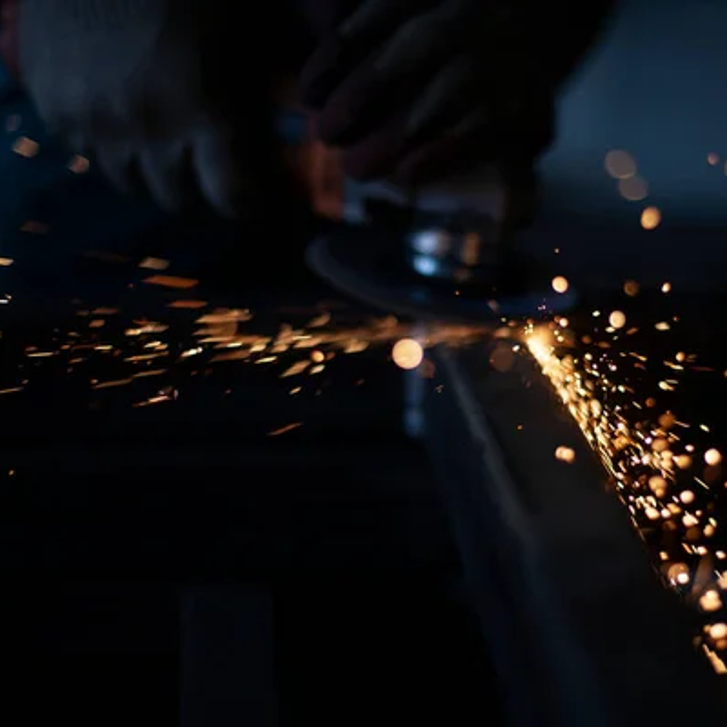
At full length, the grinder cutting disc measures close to 0.12 meters.
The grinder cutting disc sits 0.65 meters from the camera.
